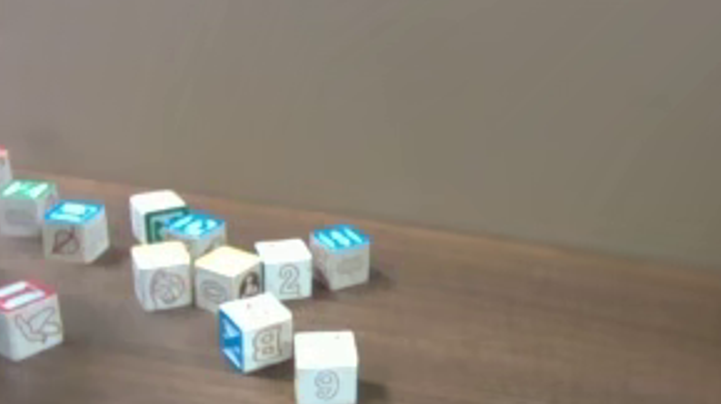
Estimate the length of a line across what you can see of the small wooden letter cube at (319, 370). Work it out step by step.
Real size ≈ 3.1 cm
Edge pixels: (295, 370), (358, 370)
Size in pixels = 358 − 295 = 63 px
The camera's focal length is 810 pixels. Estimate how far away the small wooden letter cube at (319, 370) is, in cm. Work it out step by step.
Depth = focal length × real size / size in pixels = 810 × 3.1 / 63 = 39.9 cm
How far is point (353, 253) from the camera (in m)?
0.528
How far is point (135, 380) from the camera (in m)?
0.421
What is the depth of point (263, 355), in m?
0.437
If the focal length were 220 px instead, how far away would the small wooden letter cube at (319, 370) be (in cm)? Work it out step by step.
Depth = focal length × real size / size in pixels = 220 × 3.1 / 63 = 10.8 cm
